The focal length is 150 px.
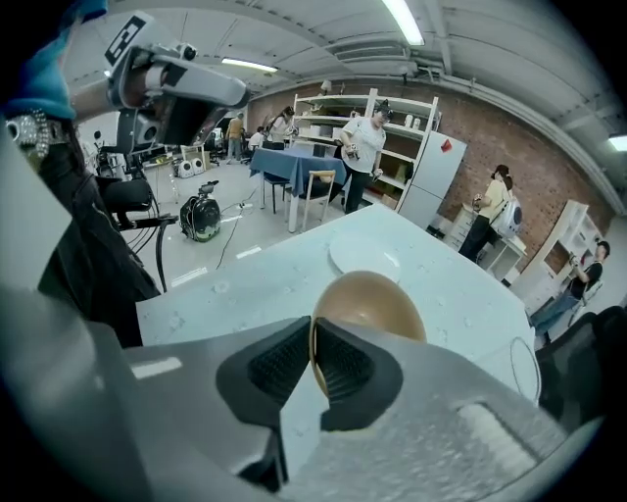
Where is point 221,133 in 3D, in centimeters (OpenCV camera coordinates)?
(-346.0, -419.4, 423.5)

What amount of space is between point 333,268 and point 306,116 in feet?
12.053

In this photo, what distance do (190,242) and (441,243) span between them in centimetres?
185.9

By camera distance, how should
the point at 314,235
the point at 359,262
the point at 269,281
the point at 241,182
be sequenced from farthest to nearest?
the point at 241,182 → the point at 314,235 → the point at 359,262 → the point at 269,281

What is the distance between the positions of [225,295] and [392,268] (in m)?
0.298

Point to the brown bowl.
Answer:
[377, 298]

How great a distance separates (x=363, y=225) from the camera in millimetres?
402

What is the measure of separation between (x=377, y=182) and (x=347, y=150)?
58.42 inches

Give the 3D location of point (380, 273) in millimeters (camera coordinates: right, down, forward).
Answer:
(125, 52, 261)

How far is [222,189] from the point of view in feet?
7.548

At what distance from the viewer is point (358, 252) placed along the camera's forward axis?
0.299 meters

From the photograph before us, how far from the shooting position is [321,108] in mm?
2360

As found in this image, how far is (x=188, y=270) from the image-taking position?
3.314ft

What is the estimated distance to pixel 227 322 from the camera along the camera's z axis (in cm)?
16.2

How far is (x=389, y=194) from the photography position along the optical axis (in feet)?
8.172

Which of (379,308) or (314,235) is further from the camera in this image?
(314,235)

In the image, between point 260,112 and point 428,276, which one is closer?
point 428,276

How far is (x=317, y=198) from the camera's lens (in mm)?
1459
